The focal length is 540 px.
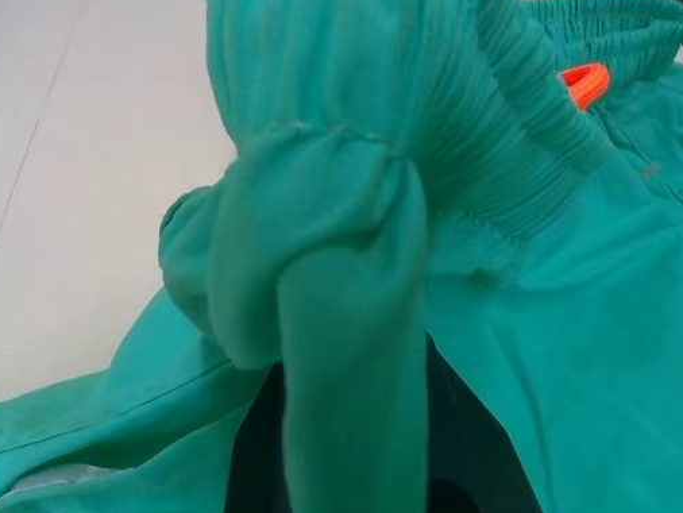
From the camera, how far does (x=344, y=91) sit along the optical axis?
0.209 feet

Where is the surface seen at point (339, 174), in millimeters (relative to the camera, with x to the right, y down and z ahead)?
(0, -9, 61)

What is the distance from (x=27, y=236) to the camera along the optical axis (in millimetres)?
295

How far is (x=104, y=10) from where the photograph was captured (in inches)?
16.95

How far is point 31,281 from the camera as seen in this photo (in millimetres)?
275

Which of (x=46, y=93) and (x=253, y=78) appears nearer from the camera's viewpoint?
(x=253, y=78)

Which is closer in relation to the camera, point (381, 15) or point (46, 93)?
point (381, 15)

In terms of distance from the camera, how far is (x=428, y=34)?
68 millimetres

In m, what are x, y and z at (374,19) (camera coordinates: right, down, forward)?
(0.004, -0.028, 0.064)

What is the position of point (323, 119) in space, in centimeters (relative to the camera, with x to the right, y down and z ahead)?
(-0.2, -1.6, 6.3)

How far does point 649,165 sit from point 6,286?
0.985 ft

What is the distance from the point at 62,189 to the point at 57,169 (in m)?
0.02

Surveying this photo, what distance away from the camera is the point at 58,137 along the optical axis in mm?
343

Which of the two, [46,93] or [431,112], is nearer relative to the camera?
[431,112]

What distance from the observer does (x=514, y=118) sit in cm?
8.4

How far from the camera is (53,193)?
311mm

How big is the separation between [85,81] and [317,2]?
37.1cm

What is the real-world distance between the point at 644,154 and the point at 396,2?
15.1 cm

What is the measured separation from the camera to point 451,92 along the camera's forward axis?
0.07 m

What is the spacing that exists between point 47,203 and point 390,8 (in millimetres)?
303

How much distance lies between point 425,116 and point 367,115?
0.01 metres
